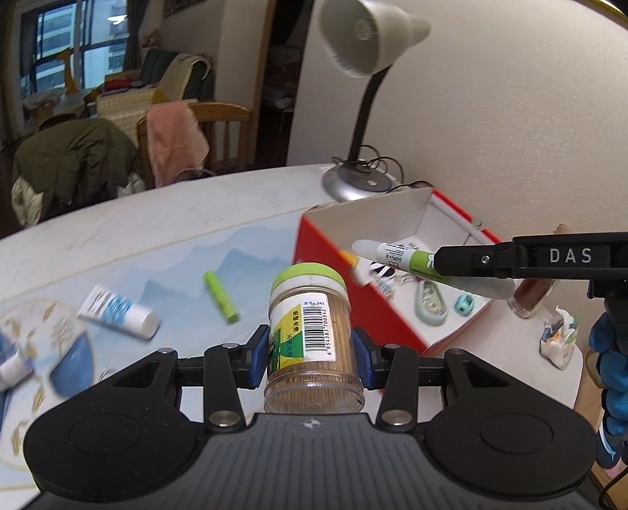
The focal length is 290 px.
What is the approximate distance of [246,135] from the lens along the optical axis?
1094 millimetres

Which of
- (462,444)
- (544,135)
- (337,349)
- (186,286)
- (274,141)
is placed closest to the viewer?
(462,444)

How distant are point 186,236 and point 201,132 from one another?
795 mm

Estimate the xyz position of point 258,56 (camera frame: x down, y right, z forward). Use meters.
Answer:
(-1.465, -0.374, 1.715)

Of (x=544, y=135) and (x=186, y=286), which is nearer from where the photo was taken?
(x=186, y=286)

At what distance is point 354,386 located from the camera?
0.106 m

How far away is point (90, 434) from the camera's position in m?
0.043

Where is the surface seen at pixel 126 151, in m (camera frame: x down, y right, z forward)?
(-0.424, -0.711, 0.918)

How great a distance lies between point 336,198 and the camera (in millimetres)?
611

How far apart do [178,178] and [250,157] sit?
131.1 centimetres

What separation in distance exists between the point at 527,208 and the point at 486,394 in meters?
0.668

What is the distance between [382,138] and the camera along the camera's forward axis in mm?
822

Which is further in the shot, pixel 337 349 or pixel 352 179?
pixel 352 179

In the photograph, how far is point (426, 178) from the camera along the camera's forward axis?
2.436ft

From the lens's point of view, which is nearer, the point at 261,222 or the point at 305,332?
the point at 305,332

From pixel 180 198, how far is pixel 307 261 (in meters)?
0.319

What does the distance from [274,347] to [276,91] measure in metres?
3.685

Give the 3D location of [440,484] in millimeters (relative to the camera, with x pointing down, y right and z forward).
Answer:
(40, 23, 38)

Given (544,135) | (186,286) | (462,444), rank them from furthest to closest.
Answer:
(544,135) → (186,286) → (462,444)

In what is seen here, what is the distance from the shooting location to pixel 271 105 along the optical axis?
3179 millimetres

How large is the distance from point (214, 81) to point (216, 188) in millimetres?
1645

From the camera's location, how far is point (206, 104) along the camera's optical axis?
0.969 m

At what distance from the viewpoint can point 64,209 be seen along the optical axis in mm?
912
